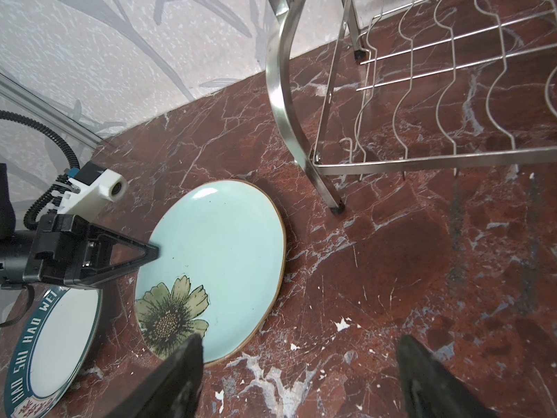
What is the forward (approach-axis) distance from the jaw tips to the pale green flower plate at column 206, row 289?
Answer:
Along the tool axis, the pale green flower plate at column 206, row 289 sits beyond the tool tip by 14.8 cm.
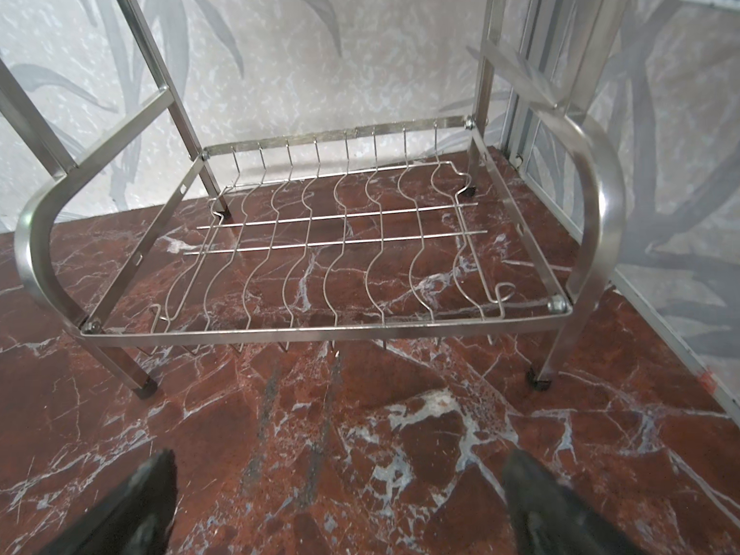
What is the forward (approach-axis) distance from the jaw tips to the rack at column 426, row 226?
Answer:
Along the tool axis, the rack at column 426, row 226 sits beyond the tool tip by 28.8 cm.
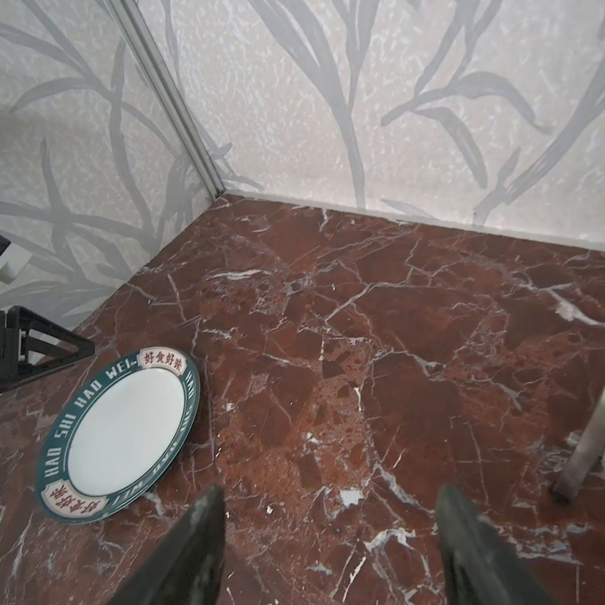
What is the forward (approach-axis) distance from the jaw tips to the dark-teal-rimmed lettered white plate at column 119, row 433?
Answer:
Along the tool axis, the dark-teal-rimmed lettered white plate at column 119, row 433 sits beyond the tool tip by 24.6 cm.
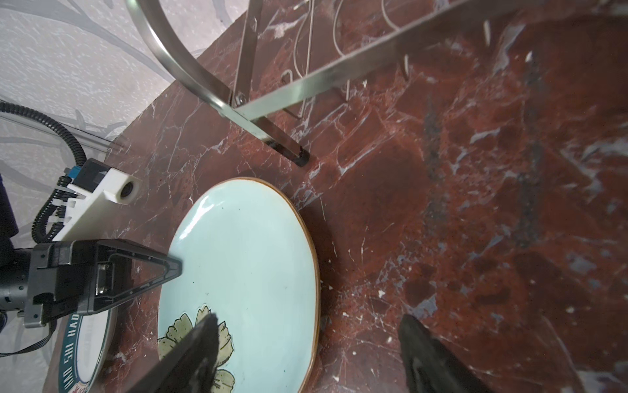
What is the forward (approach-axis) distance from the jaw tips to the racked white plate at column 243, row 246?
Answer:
Along the tool axis, the racked white plate at column 243, row 246 sits beyond the tool tip by 11.4 cm.
